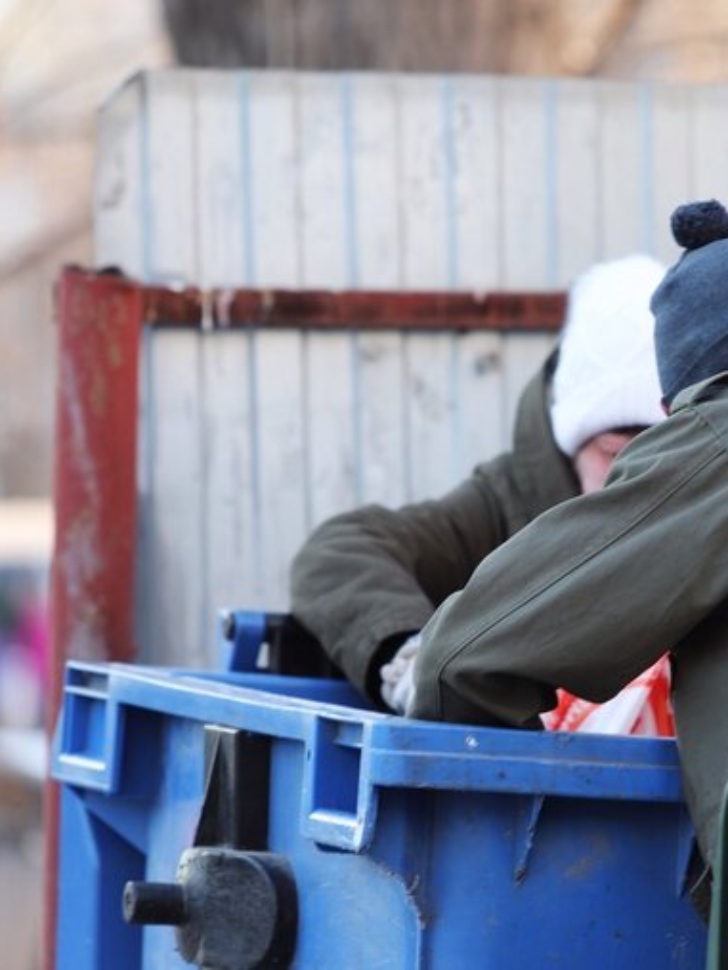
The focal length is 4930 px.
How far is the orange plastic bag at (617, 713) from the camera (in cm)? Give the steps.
Opposite edges: (541, 718), (672, 710)
Actual span: about 19.9 cm
Span in the image = sqrt((672 - 541)^2 + (718 - 710)^2) = 131 px
Depth = focal length * actual span / span in the image = 4930 * 19.9 / 131 = 748.9 cm
